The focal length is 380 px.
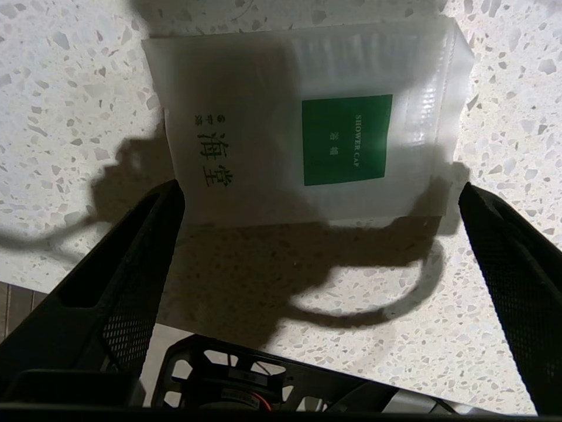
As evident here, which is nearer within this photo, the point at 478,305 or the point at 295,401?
the point at 478,305

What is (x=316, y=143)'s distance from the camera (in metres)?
0.130

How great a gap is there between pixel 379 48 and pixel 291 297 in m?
0.105

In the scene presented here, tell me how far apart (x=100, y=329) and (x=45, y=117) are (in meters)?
0.087

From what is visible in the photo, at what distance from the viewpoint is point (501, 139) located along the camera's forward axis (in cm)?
13.2

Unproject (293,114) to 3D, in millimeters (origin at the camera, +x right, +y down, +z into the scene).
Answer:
(4, -32, 126)

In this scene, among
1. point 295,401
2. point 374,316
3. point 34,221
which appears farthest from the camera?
point 295,401

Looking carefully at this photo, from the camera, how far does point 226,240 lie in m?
0.154

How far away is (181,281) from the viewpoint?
0.539 feet

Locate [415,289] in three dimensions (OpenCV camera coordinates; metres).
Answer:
(0.059, 0.035, 0.165)

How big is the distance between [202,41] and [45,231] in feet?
0.320

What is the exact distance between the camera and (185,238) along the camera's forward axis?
15.4cm

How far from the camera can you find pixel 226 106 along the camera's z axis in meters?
0.127

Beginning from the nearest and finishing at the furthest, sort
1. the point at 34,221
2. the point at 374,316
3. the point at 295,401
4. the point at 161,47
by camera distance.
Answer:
the point at 161,47, the point at 34,221, the point at 374,316, the point at 295,401

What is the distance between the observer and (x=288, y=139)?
13.0cm

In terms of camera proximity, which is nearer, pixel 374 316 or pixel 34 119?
pixel 34 119

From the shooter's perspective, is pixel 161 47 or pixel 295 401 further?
pixel 295 401

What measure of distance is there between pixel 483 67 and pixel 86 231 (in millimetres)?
155

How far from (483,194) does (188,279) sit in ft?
0.389

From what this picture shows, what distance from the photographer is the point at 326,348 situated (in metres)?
0.183

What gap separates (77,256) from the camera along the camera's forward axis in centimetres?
15.8

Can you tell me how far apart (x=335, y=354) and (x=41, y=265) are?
0.448ft

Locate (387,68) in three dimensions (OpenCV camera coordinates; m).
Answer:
(0.034, -0.045, 0.122)
